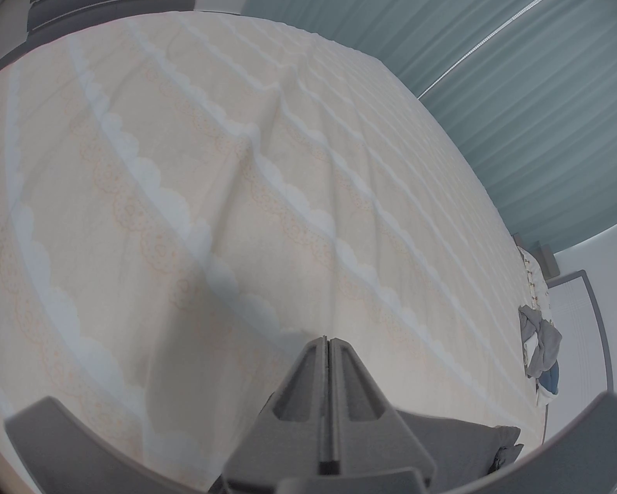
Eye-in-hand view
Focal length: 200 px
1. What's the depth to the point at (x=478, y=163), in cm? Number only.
99.8
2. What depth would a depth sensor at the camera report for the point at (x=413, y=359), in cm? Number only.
14.4
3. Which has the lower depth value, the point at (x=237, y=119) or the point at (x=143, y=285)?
point at (x=143, y=285)
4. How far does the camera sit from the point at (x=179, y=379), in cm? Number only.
7.2
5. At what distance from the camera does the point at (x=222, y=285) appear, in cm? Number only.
9.9
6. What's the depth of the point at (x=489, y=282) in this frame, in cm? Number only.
31.6
